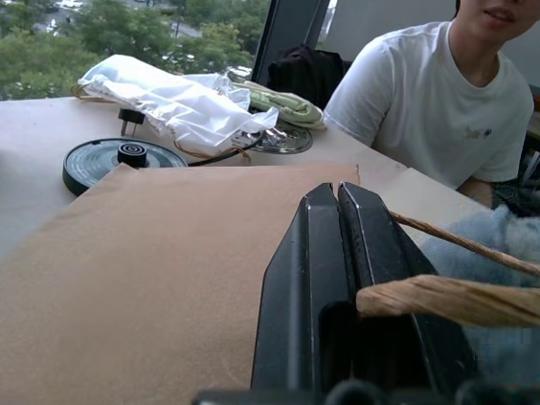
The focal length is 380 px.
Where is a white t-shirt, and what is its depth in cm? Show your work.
Position in the image: (405, 101)
Edges: (359, 55), (521, 148)
Apparent size = √((521 - 359)² + (148 - 55)²) = 187 px
Actual size ≈ 42.0 cm
Distance from the camera = focal length · actual size / apparent size = 380 · 42.0 / 187 = 85.3 cm
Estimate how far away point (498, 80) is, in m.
0.771
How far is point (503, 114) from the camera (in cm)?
79.8
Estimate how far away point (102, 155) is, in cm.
36.8
